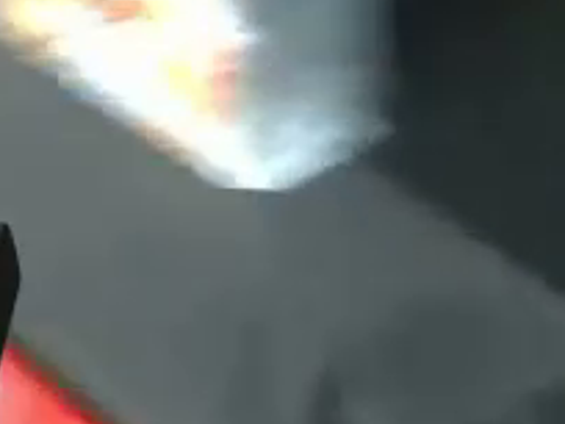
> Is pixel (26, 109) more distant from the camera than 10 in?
Yes
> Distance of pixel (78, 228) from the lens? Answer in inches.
14 in
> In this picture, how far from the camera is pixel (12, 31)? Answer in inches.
17 in
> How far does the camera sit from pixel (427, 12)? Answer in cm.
40 cm
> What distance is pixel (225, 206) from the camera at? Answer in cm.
36 cm
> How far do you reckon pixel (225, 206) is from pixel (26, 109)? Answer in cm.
10 cm
